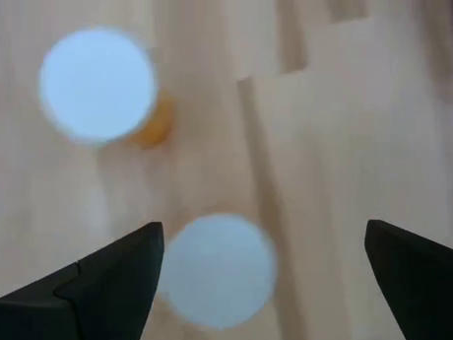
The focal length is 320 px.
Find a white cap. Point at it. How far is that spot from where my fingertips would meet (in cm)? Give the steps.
Where the fingertips would meet: at (265, 237), depth ≈ 11.0 cm
White cap: at (97, 75), depth ≈ 12.6 cm
Ahead = object depth − fingertip depth = 12.6 − 11.0 = 1.6 cm
Right of the fingertips ≈ -6.5 cm
Down from the fingertips ≈ -6.1 cm
Distance = √(ahead² + right² + down²) = √(1.6² + (-6.5)² + (-6.1)²) = 9.1 cm
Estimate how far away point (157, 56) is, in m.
0.193
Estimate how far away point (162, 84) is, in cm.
19.3
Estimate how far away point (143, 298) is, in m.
0.089
